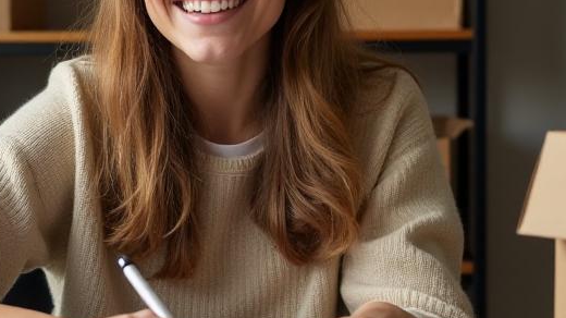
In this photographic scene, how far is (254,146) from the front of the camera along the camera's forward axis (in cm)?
160

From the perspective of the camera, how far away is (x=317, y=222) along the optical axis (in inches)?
59.8

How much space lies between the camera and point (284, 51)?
1.63 m

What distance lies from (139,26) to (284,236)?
307 millimetres

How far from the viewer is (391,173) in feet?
5.03

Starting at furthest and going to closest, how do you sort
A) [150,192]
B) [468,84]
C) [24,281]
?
[468,84], [24,281], [150,192]

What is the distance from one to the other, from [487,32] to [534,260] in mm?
565

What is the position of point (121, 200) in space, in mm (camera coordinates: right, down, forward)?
(-181, 47, 1541)

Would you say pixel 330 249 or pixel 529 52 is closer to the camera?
pixel 330 249

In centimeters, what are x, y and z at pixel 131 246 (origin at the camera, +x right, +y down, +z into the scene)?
(-17, 10, 151)

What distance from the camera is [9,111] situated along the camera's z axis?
3326 mm

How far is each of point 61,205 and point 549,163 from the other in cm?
69

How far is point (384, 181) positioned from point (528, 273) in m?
1.92

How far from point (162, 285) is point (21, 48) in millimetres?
1453

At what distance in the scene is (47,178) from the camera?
151 centimetres

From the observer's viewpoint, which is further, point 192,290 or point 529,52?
point 529,52

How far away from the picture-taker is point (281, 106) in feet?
5.24

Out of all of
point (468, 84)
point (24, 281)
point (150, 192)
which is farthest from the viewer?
point (468, 84)

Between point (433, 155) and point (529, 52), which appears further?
point (529, 52)

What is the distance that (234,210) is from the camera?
1566mm

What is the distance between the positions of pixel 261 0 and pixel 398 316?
488mm

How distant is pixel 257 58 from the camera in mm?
1645

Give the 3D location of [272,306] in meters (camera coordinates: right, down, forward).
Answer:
(-0.01, 0.17, 1.55)
